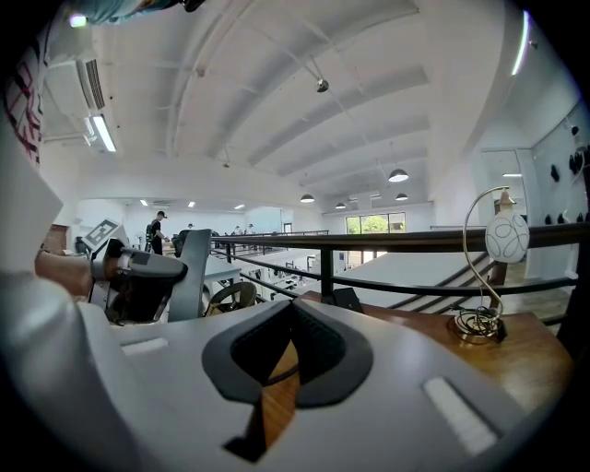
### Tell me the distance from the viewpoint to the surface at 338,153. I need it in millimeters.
approximately 4307mm

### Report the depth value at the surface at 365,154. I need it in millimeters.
approximately 4174mm

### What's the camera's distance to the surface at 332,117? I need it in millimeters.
approximately 2946mm

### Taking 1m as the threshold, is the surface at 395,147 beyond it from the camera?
yes

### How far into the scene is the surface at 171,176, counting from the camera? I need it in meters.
approximately 3.423m

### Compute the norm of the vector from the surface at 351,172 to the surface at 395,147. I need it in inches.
approximately 74.5in

